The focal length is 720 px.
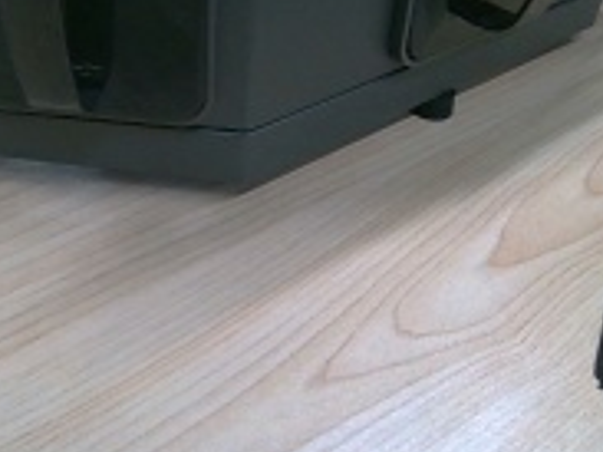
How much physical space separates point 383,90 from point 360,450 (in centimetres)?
12.3

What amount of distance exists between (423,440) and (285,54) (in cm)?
10.1

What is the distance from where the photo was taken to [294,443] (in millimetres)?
155

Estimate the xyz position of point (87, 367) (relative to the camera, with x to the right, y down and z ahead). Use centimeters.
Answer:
(-5.1, 3.4, 16.5)

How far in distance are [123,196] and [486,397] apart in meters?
0.116

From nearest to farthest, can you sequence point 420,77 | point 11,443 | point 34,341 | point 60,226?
1. point 11,443
2. point 34,341
3. point 60,226
4. point 420,77

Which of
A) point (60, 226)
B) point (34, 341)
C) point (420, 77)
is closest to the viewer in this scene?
point (34, 341)

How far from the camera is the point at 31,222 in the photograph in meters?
0.204

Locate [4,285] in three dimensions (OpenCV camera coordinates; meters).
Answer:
(-0.079, 0.016, 0.183)

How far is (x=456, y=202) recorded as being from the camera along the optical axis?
227 millimetres

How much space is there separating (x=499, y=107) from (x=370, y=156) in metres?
0.061

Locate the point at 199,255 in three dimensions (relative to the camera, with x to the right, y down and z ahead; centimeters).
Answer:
(-2.9, 0.8, 19.9)

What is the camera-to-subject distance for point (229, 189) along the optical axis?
22.3cm

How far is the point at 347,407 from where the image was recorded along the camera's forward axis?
164 millimetres

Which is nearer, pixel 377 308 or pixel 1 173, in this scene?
pixel 377 308

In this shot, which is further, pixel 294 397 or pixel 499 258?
pixel 499 258

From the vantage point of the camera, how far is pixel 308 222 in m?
0.214

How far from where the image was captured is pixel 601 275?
205 mm

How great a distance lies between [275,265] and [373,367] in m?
0.041

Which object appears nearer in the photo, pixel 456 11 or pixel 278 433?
pixel 278 433

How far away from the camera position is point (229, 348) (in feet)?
0.570

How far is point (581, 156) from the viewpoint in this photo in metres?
0.251

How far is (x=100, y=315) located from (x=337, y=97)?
9.7cm
